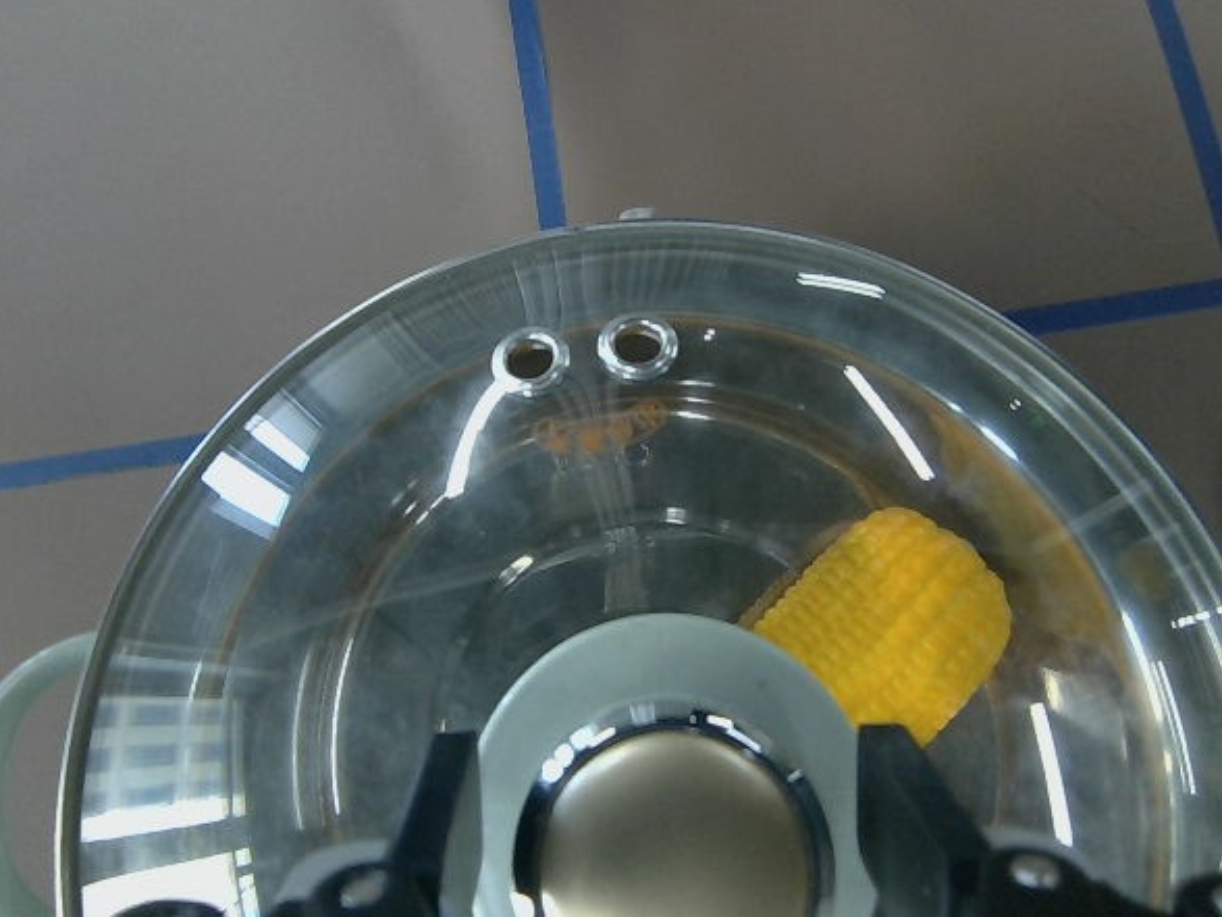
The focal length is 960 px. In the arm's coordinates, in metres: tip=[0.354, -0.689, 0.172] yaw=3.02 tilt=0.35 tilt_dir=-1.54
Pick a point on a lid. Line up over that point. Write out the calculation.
Lid: pixel (547, 541)
Where the gripper would land: (665, 772)
Offset right in the picture ~ -0.029 m
Offset up in the picture ~ 0.050 m
Picture right, in the arm's axes = (cos(yaw), sin(yaw)) = (cos(3.02), sin(3.02)) = (-0.993, 0.121)
Picture up, in the arm's axes = (-sin(yaw), cos(yaw)) = (-0.121, -0.993)
Move = offset right * picture right + offset up * picture up = -0.029 * (-0.993, 0.121) + 0.050 * (-0.121, -0.993) = (0.023, -0.053) m
Target = tip + move = (0.354, -0.689) + (0.023, -0.053) = (0.377, -0.742) m
Distance to move = sqrt(0.023**2 + (-0.053)**2) = 0.058 m
Lined up before the move (within 0.02 m)? 0.058 >= 0.02, so no
